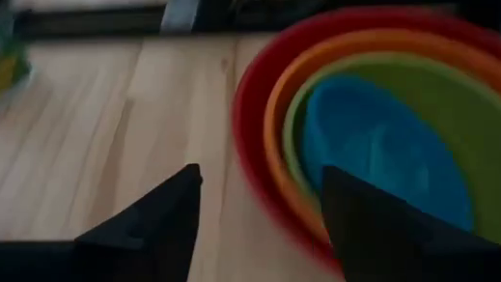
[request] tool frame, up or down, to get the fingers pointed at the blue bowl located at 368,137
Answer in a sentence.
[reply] Go down.
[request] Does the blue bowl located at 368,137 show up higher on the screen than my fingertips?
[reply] Yes.
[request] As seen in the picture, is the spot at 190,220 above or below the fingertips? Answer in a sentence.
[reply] In the picture, the spot at 190,220 is below the fingertips.
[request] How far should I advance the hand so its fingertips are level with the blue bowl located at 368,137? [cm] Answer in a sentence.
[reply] That'd be 17.0 cm.
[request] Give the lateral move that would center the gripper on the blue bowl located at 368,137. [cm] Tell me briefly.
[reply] Close to 10.8 cm to the right.
